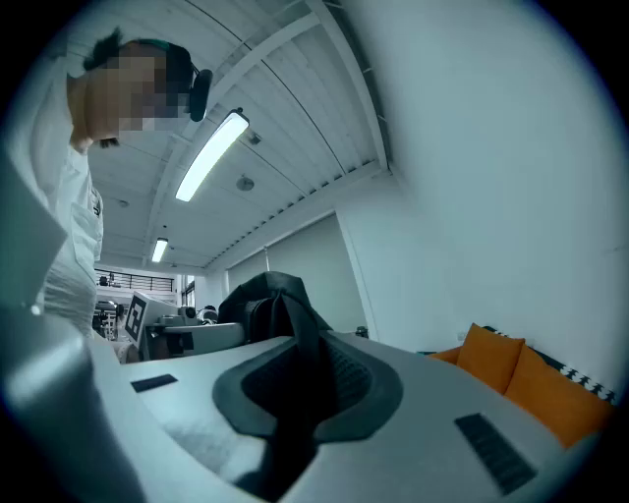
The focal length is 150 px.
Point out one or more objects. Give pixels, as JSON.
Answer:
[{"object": "dark strap", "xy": [303, 334]}]

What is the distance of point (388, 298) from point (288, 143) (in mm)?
2253

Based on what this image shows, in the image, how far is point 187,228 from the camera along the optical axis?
2.334 metres

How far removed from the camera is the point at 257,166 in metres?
1.742

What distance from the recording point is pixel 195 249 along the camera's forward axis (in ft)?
9.986

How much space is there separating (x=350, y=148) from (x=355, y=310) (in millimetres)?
2305

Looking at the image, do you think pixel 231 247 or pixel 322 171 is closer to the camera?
pixel 322 171

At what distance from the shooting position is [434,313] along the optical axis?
1.359 m

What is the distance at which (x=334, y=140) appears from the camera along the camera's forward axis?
5.371 ft

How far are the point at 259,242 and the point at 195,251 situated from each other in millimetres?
1907

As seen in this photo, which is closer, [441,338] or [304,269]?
[441,338]

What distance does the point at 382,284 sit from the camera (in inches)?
68.67

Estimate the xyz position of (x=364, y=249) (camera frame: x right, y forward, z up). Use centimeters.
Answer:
(66.9, 196.2, 3.7)

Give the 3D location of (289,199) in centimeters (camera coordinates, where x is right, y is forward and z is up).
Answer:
(-45.5, 253.1, 92.3)

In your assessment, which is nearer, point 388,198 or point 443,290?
point 443,290

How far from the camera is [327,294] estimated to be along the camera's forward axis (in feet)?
7.523

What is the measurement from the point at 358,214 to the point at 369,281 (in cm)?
97.8

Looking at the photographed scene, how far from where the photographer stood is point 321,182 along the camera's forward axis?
231.0cm
